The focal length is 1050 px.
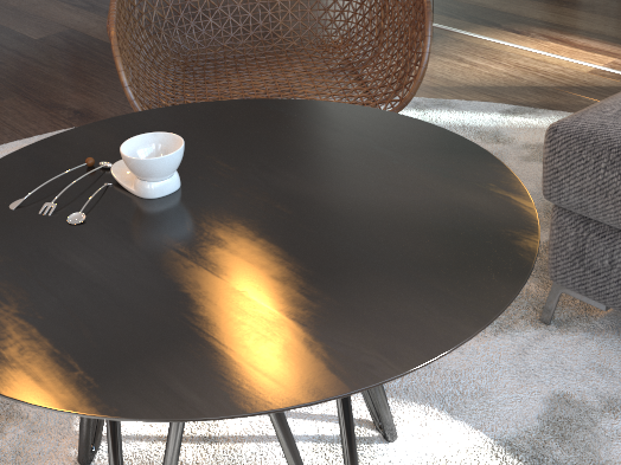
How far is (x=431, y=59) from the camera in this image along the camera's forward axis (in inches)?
127

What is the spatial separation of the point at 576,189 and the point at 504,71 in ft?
4.55

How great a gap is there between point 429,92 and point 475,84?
0.46ft

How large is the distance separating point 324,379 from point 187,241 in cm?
34

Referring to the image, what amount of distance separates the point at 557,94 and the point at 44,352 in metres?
2.10

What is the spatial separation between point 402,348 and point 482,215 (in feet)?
1.02

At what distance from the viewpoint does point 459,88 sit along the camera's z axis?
3016mm

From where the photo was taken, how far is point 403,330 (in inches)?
45.5

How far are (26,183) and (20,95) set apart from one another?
69.0 inches

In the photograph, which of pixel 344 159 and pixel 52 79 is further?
pixel 52 79

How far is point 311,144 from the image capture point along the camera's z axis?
5.23ft

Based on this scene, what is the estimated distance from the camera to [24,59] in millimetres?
3468

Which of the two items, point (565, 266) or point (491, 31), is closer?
point (565, 266)

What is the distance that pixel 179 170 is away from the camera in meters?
1.54

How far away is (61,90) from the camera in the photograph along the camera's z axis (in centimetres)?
319

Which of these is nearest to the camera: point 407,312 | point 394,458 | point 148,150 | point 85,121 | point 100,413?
point 100,413

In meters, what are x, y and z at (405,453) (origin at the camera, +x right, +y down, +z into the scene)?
(0.15, 0.35, 1.67)

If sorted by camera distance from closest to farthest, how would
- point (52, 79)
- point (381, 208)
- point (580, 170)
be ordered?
1. point (381, 208)
2. point (580, 170)
3. point (52, 79)

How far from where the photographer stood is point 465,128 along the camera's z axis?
9.00 ft

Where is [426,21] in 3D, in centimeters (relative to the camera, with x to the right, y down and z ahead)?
(25, -46, 229)

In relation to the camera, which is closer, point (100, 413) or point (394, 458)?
point (100, 413)

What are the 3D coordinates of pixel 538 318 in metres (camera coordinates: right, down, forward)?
(0.42, 0.16, 1.99)

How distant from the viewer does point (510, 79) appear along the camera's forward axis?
3049mm
